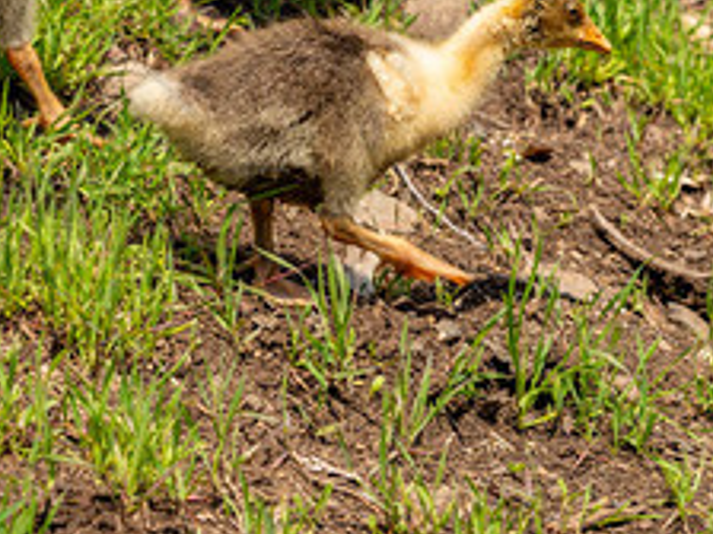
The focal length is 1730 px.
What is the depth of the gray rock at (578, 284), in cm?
594.9
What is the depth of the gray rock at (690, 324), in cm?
598.8
